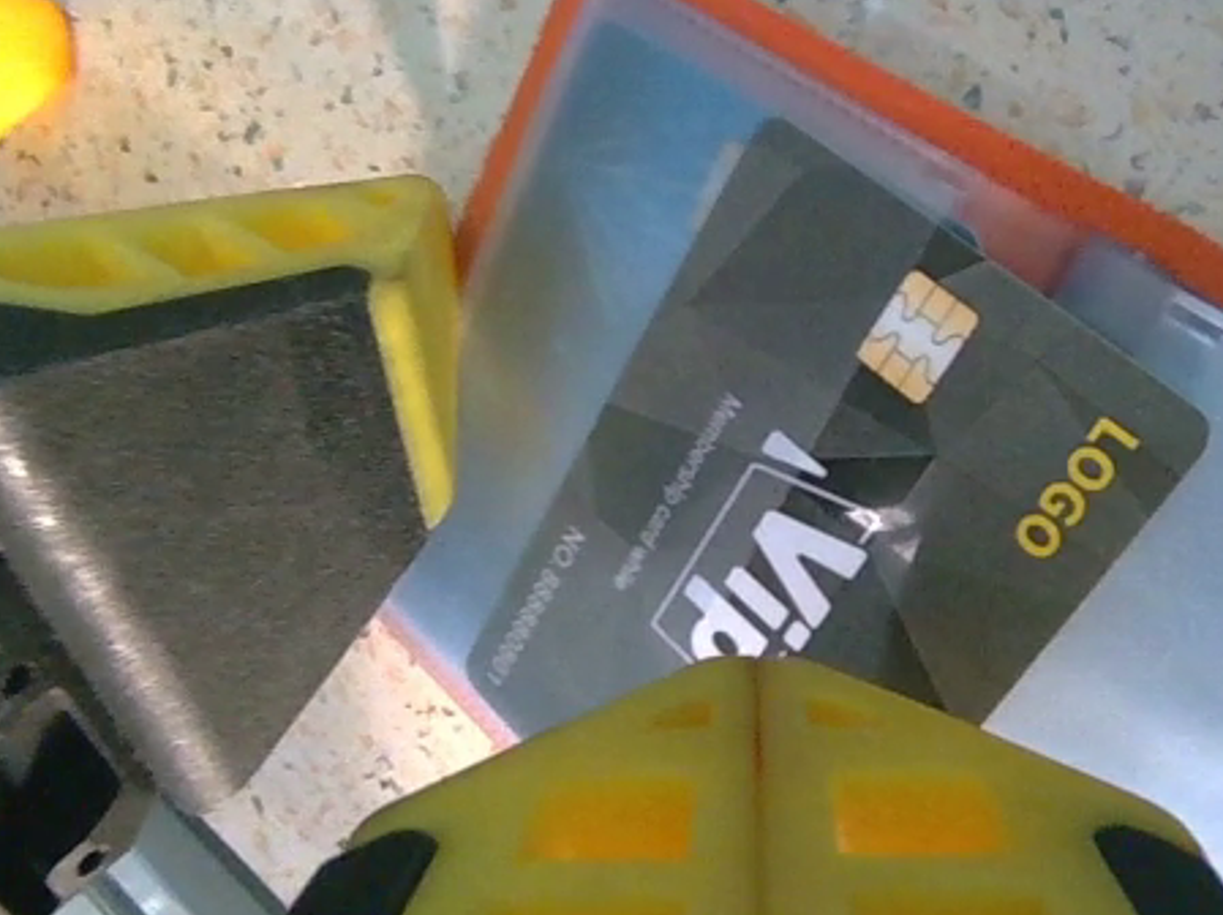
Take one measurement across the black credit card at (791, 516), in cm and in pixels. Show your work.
Physical size: about 5.6 cm
Edges: (610, 398), (1022, 668)
Size in pixels = sqrt((1022 - 610)^2 + (668 - 398)^2) = 493 px
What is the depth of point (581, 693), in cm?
13.3
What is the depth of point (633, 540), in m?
0.128
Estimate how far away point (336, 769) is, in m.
0.171
